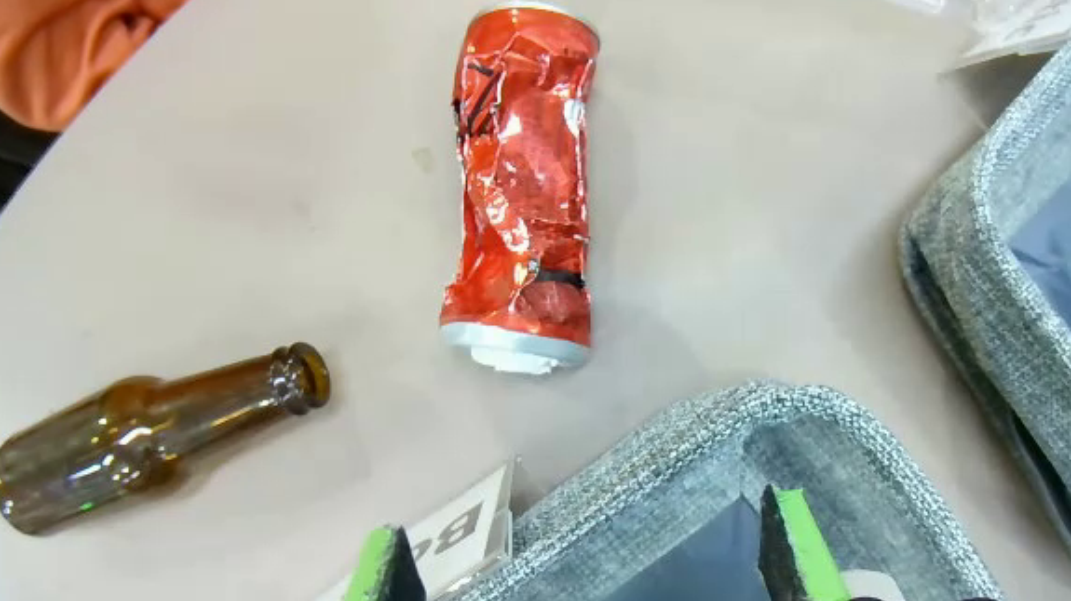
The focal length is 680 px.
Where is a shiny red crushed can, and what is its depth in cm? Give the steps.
Location: (522, 194)
Endpoints: (464, 188), (585, 191)
Span in the image = sqrt((585 - 464)**2 + (191 - 188)**2) = 121 px
Actual span ~ 4.1 cm
Depth = focal length * actual span / span in the image = 680 * 4.1 / 121 = 23.0 cm
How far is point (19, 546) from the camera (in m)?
0.293
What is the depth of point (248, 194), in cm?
28.5
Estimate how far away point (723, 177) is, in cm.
25.1
